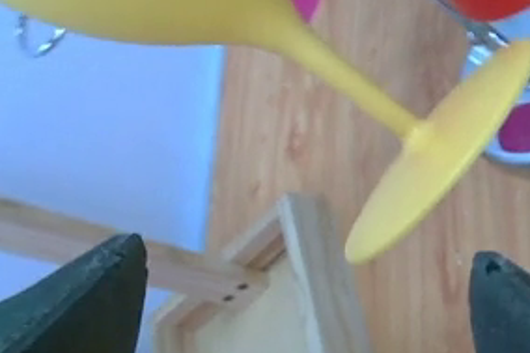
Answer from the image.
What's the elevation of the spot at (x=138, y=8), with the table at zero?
14.2 inches
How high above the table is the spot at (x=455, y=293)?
0.0 inches
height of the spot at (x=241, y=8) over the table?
13.4 inches
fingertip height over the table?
13.0 inches
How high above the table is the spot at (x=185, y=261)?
3.9 inches
